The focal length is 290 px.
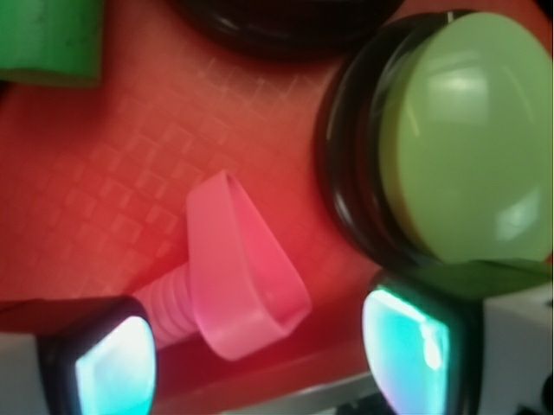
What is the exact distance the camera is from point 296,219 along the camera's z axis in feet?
0.32

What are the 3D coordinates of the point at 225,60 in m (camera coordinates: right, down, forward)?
(-0.012, -0.047, 0.088)

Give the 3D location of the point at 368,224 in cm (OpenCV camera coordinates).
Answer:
(3.0, 0.4, 8.2)

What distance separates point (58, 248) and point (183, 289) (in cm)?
4.8

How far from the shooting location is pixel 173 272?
78 mm

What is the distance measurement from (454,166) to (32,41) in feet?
0.33

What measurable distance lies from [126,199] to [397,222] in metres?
0.08

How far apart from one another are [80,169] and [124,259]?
31 mm

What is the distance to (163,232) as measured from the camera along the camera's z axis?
0.09 metres

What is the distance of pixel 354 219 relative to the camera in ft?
0.28

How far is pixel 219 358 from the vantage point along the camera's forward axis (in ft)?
0.29

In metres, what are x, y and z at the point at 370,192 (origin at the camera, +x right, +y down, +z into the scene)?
(0.028, -0.005, 0.074)

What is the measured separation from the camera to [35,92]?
0.08 m

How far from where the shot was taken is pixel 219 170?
0.299ft

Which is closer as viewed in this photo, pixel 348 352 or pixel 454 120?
pixel 454 120

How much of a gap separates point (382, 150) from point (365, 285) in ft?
0.18

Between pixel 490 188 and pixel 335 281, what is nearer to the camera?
pixel 490 188

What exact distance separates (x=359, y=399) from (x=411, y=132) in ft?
0.28

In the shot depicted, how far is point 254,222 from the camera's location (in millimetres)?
90

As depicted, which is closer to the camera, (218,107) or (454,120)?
(454,120)

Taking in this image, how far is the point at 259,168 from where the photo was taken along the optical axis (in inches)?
3.65
